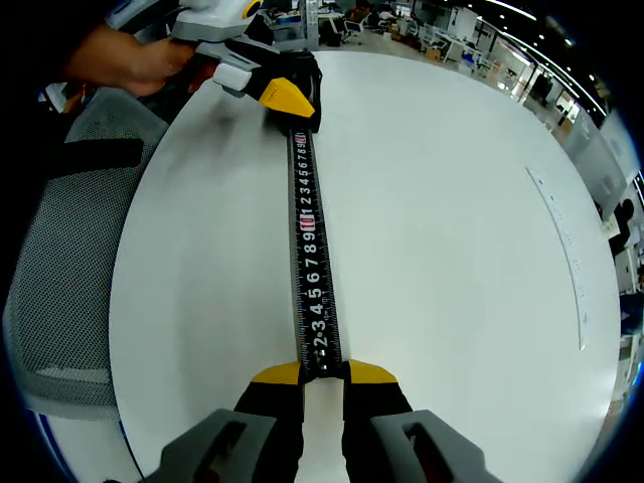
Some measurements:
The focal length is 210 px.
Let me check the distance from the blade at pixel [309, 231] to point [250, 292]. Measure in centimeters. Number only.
6.0

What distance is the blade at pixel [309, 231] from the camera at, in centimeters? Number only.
13.7

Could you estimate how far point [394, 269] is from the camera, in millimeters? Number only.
147

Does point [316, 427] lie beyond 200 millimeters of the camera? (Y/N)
N

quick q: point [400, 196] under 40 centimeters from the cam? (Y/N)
Y

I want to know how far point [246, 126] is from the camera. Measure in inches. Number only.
8.3

